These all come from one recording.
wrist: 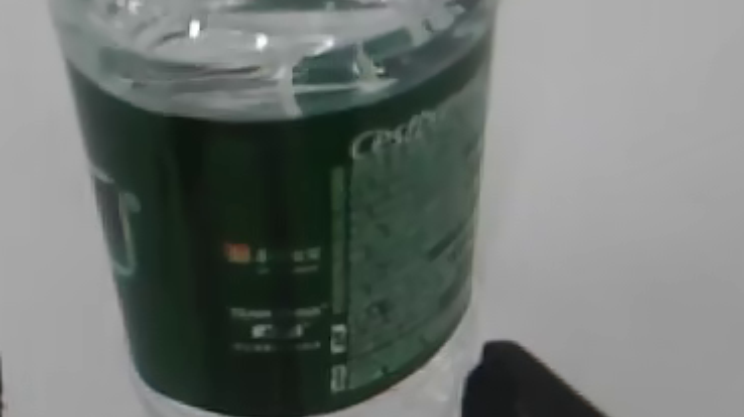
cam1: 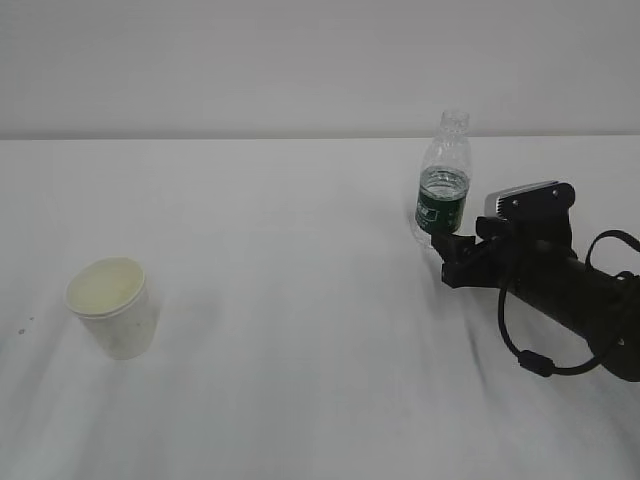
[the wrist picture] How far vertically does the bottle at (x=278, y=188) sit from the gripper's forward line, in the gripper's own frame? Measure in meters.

0.021 m up

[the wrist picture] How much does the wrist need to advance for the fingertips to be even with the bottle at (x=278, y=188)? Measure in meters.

0.009 m

